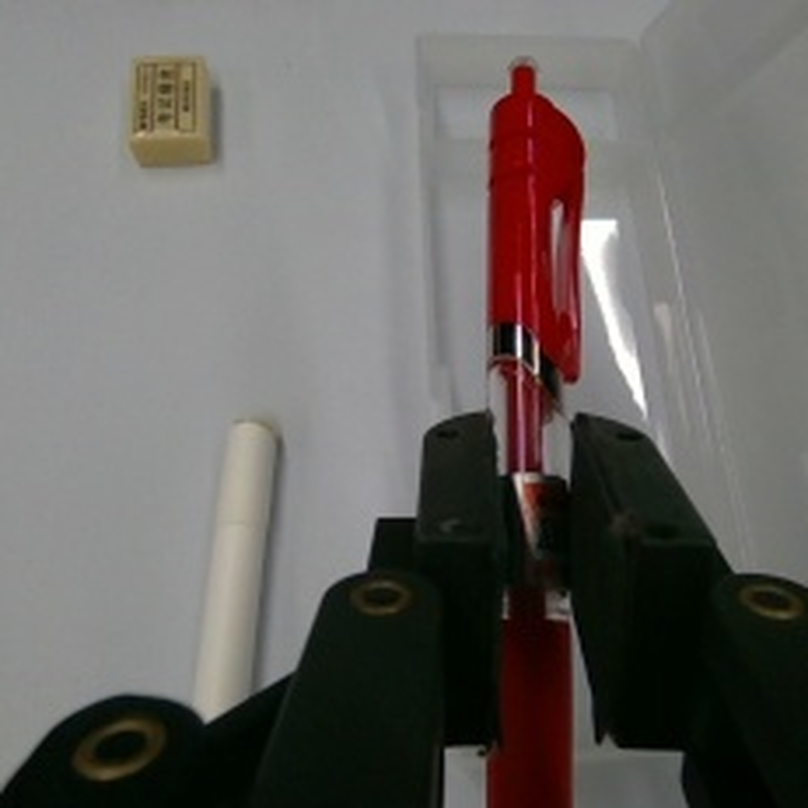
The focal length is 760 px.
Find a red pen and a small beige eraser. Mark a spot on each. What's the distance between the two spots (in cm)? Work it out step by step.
Red pen: pixel (533, 134), depth ≈ 10.5 cm
Small beige eraser: pixel (169, 96), depth ≈ 23.1 cm
Difference across the image ≈ 11.4 cm
Depth difference = 23.1 - 10.5 = 12.6 cm
Distance = √(difference across the image² + depth difference²) = √(11.4² + 12.6²) = 17.0 cm
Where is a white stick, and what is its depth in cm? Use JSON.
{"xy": [246, 484], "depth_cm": 19.0}
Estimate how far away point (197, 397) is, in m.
0.21
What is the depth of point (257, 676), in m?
0.18
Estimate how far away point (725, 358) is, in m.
0.21
